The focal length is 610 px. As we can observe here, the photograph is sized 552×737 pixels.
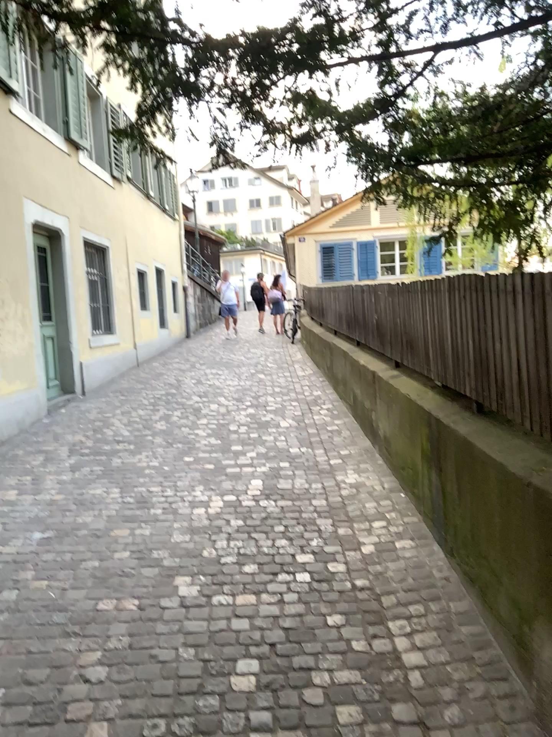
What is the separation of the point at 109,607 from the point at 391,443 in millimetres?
2347

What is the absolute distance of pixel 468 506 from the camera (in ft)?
8.63

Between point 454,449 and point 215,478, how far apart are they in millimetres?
2242

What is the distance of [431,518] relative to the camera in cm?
340

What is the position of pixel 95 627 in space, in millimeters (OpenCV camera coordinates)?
(-785, 1123, 2645)

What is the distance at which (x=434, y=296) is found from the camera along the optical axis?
10.9 feet

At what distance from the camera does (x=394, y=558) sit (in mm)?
3182

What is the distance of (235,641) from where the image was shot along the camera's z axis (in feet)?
8.25

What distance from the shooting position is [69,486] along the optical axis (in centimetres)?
446

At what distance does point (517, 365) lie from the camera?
90.7 inches

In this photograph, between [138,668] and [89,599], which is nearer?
[138,668]

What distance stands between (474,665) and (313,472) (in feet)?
7.92

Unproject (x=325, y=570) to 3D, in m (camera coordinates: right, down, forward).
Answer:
(0.24, 1.03, 3.12)

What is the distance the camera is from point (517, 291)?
2250mm

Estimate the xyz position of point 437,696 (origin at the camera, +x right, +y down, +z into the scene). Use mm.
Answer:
(562, 1160, 2160)

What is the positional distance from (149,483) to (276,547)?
56.9 inches

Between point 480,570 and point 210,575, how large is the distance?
132 cm

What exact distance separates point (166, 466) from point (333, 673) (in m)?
2.85

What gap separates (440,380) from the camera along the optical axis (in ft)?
11.5
